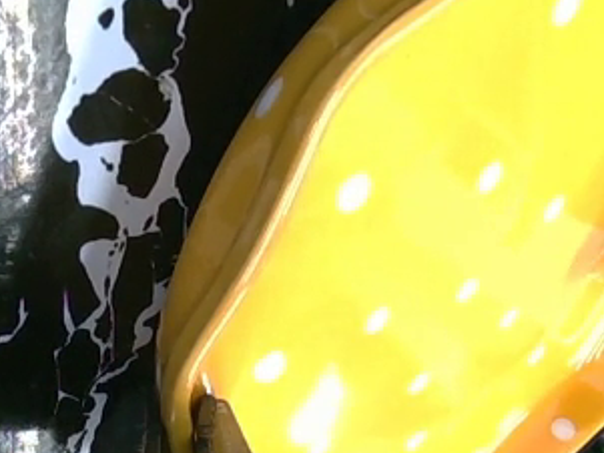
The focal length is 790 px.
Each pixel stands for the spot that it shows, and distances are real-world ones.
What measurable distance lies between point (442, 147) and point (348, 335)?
43mm

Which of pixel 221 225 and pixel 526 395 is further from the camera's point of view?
pixel 526 395

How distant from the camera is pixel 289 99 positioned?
116 mm

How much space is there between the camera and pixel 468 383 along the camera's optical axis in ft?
0.731

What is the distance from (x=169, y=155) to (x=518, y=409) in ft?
0.553

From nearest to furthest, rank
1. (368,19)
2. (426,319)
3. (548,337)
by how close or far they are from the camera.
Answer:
(368,19), (426,319), (548,337)

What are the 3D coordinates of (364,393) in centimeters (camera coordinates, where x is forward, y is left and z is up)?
(18.7, -1.4, -4.0)

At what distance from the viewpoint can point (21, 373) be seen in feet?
0.393

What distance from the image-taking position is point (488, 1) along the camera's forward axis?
5.67 inches

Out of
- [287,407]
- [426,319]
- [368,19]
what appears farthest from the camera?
[426,319]

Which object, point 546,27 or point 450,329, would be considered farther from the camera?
point 450,329

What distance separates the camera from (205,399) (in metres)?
0.130

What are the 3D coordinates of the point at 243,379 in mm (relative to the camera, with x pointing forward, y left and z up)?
(150, 11, -30)

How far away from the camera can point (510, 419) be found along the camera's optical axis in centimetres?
25.0

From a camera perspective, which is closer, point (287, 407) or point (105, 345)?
point (105, 345)

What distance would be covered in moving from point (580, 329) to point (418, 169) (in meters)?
0.120

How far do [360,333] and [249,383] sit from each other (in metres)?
0.031

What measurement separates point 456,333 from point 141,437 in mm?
108

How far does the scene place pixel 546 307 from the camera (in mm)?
230

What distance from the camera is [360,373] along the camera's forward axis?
7.10 inches

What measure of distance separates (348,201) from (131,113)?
47 mm

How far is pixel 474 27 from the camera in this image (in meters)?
0.146

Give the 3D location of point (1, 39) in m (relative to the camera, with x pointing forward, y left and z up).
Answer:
(0.095, 0.037, 0.023)
